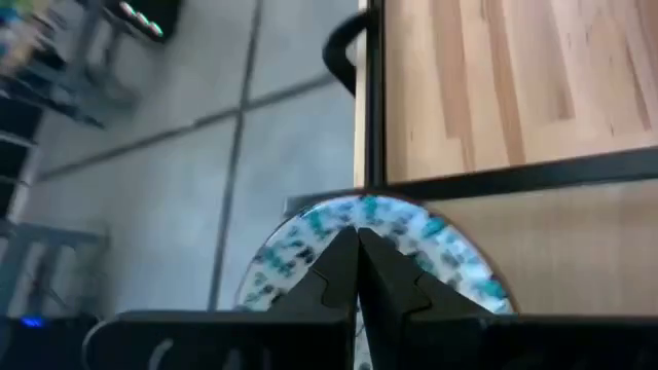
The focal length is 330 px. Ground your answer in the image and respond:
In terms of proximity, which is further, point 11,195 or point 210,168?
point 11,195

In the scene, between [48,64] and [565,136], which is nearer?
[565,136]

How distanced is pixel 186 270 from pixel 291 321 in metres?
2.073

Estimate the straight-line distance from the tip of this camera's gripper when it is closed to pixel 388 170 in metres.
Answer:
0.277

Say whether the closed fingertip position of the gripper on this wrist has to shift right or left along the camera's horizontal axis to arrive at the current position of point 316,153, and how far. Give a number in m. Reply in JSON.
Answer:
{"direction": "left", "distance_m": 0.085}

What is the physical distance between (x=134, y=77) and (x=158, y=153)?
119.9cm

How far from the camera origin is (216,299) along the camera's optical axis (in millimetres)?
1686

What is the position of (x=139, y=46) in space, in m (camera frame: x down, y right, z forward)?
(-1.406, -1.913, 3.281)

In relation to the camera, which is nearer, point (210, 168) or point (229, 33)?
point (210, 168)

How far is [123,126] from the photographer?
116.68 inches

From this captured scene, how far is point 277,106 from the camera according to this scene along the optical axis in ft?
6.212

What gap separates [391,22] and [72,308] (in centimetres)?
307.3

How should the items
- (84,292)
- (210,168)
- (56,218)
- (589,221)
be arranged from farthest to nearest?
(56,218), (84,292), (210,168), (589,221)

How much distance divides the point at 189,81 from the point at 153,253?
1317 millimetres

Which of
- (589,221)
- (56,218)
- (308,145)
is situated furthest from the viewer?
(56,218)

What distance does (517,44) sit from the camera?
0.337 metres

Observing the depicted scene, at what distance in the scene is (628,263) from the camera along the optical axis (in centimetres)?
24.4

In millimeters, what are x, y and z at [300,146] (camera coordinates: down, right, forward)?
(-211, -156, 1692)

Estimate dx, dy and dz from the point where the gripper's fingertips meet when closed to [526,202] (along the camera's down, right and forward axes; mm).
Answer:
(-6, 162, 182)

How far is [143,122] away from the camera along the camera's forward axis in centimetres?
277.8

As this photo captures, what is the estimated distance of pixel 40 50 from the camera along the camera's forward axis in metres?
2.620

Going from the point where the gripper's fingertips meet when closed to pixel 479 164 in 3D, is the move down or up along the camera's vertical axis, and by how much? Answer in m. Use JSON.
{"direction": "up", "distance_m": 0.042}

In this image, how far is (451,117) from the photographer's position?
1.164 ft

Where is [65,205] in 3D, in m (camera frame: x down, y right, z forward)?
(0.163, -2.546, 3.149)

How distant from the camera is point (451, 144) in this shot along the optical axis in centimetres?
34.6

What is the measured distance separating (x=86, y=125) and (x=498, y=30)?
4.108 m

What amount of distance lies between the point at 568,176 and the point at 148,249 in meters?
2.383
